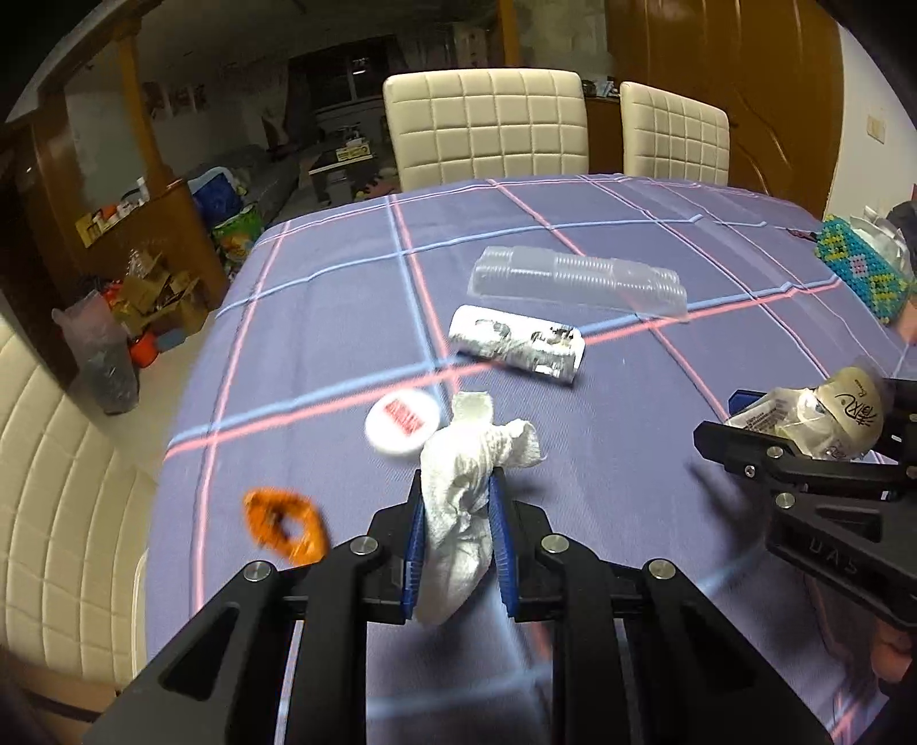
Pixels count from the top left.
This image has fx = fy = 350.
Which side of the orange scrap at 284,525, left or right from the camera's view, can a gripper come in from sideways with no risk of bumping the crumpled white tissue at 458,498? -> left
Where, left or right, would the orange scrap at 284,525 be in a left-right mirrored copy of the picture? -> right
